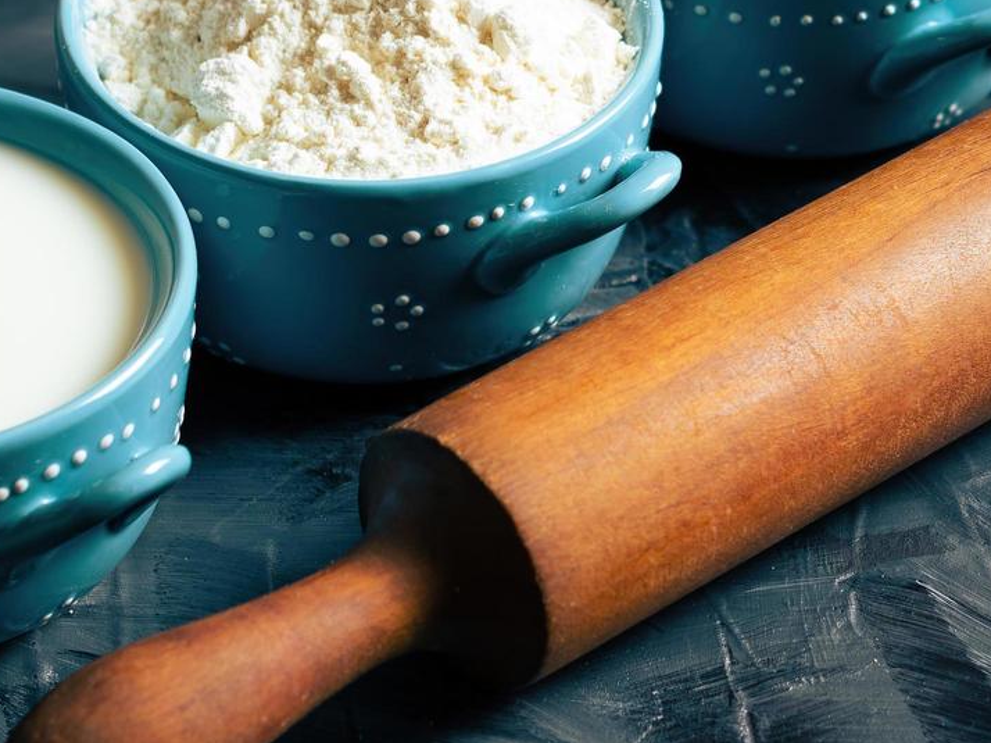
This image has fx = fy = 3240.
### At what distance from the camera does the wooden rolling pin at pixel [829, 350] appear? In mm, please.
563 millimetres

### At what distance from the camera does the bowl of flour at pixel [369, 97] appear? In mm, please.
573 millimetres

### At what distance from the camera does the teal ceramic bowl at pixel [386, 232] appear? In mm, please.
564 millimetres

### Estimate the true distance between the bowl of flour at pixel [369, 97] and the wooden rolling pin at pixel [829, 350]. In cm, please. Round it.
9 centimetres

